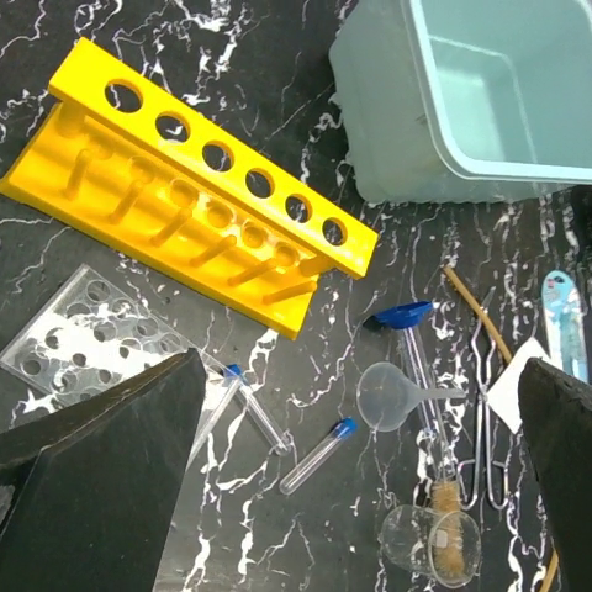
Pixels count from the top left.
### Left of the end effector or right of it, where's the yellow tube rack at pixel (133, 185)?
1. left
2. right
1. left

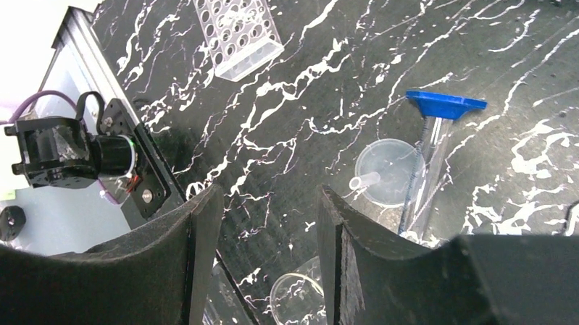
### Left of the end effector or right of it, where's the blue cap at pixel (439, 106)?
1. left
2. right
2. right

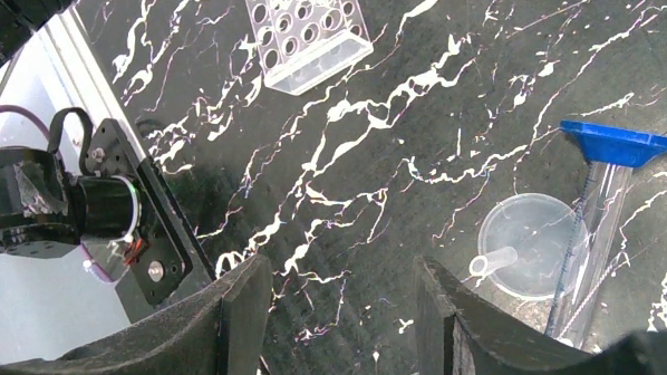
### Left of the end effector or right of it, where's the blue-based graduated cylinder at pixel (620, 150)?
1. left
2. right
2. right

